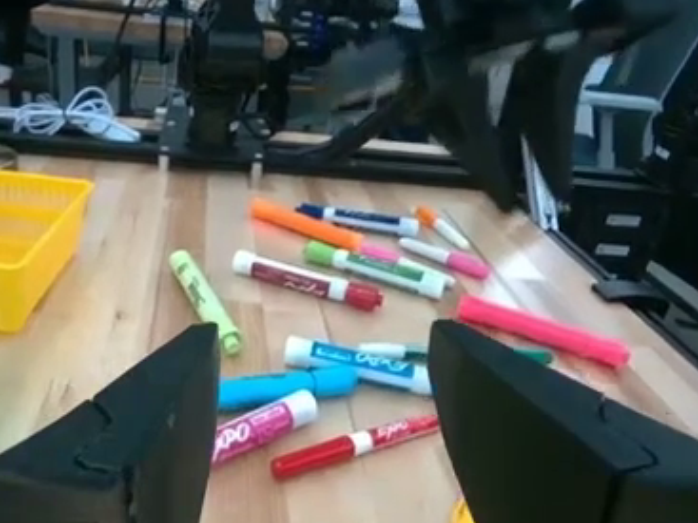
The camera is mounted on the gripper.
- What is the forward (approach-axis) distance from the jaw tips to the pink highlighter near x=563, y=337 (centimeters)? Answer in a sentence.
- Projected onto the approach axis, the distance from the fingertips to the pink highlighter near x=563, y=337 comes to 30.3 centimeters.
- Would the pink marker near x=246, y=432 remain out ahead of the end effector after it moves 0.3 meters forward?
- No.
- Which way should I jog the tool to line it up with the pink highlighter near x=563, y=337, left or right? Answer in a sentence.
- To line up with the pink highlighter near x=563, y=337, the gripper must shift right.
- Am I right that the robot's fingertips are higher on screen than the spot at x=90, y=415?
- Yes.
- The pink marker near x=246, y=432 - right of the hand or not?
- No.
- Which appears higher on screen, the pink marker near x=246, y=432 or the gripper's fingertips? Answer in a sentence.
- In the photo, the gripper's fingertips appear higher than the pink marker near x=246, y=432.
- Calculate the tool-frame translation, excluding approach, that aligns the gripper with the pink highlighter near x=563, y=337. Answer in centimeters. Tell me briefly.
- Move 20.0 centimeters to the right and 16.1 centimeters down.
